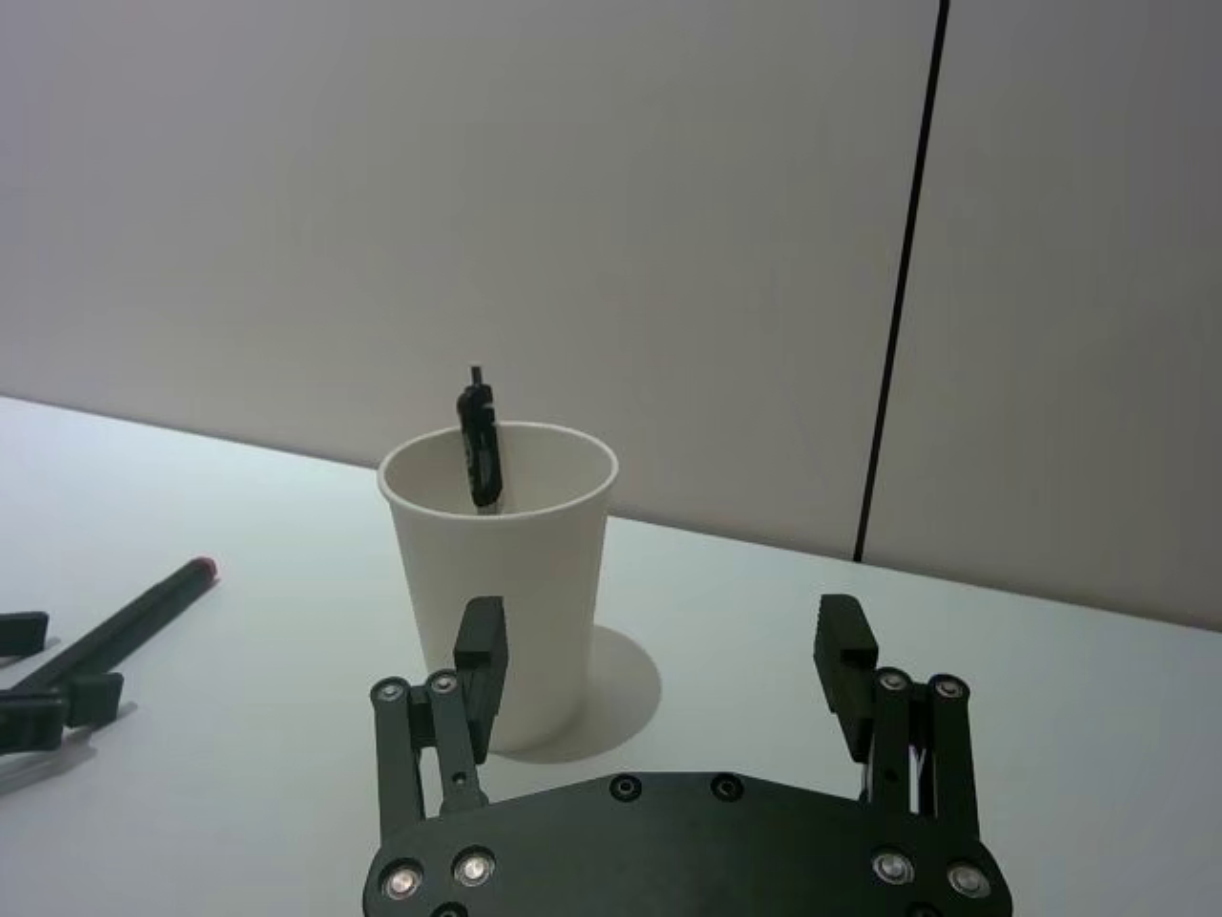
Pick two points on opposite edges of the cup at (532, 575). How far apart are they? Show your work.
True size ≈ 7.0 cm
Edges: (413, 608), (600, 557)
Size in pixels = √((600 - 413)² + (608 - 557)²) = 194 px
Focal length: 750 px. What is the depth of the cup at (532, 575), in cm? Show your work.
Distance = focal length · true size / size in pixels = 750 · 7.0 / 194 = 27.1 cm
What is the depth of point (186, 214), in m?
0.52
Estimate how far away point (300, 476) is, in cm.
52.8
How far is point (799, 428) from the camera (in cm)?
42.7
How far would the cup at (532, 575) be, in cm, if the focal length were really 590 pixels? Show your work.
Distance = focal length · true size / size in pixels = 590 · 7.0 / 194 = 21.3 cm
